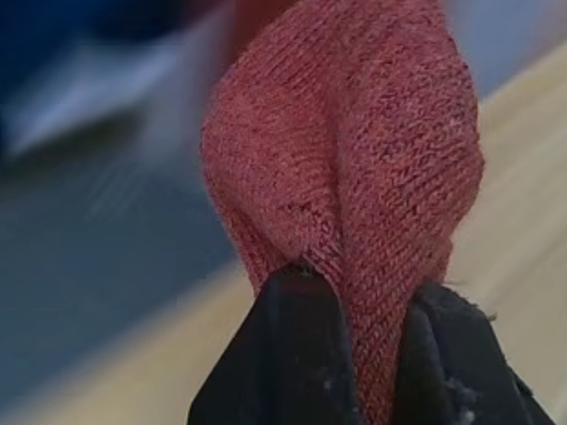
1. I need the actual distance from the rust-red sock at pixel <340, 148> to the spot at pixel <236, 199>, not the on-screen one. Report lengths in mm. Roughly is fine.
17
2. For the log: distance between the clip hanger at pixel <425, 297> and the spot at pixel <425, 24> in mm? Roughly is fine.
can't see any clip hanger
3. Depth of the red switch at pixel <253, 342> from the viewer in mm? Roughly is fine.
not found
